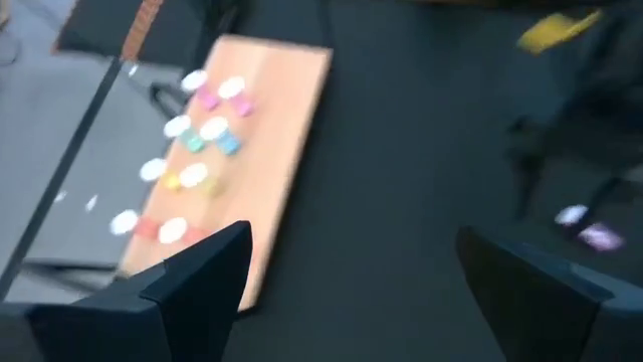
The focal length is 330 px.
(1) Please report how much more distance separates the camera from the spot at pixel 36,97 than from the spot at pixel 116,209.
[A] 10 in [B] 21 in
Solution: [A]
(2) When you look at this picture and think about how far things are from the camera, which would you say is nearer, the spot at pixel 18,27 or the spot at pixel 471,201?
[A] the spot at pixel 18,27 [B] the spot at pixel 471,201
Solution: [B]
(3) Which has more distance from the camera: the spot at pixel 587,280 or the spot at pixel 344,71?
[A] the spot at pixel 344,71 [B] the spot at pixel 587,280
Solution: [A]
(4) Give the depth of the spot at pixel 262,203 relative to the camera.
[A] 31 in [B] 17 in [C] 10 in [D] 55 in
Solution: [B]
(5) What is the Euclidean distance between the spot at pixel 18,27 and the spot at pixel 471,201?
[A] 66 in [B] 157 in [C] 102 in
Solution: [C]
